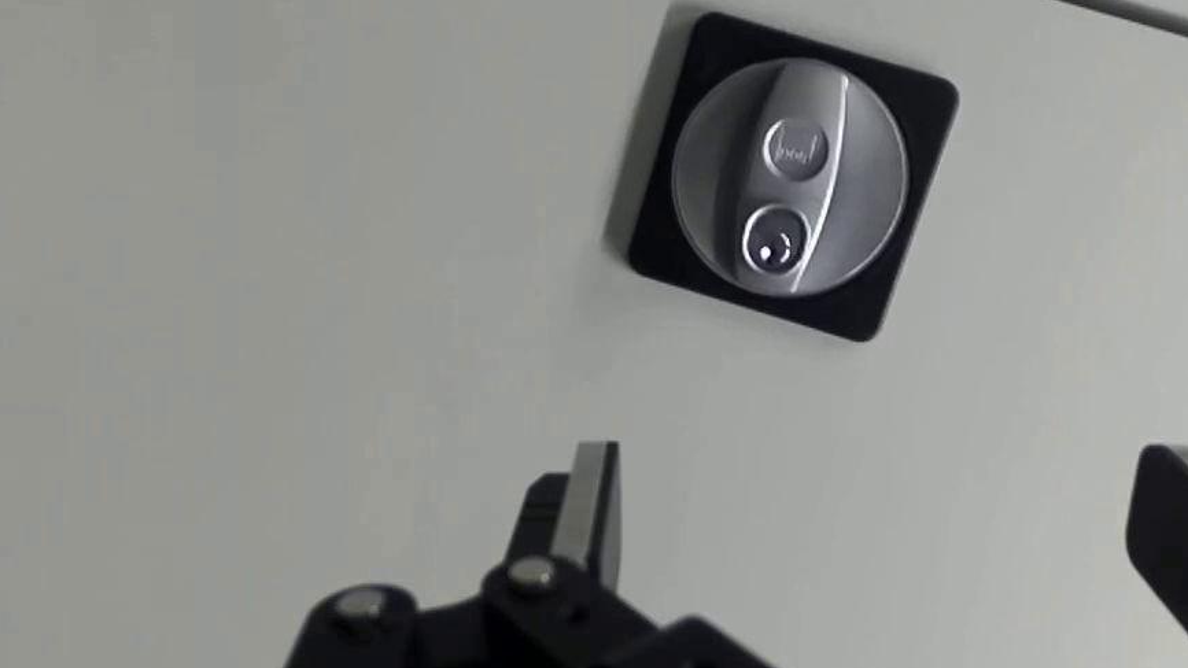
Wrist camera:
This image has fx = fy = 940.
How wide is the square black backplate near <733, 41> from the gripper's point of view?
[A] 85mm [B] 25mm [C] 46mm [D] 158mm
A
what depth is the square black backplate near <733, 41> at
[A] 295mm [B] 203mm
A
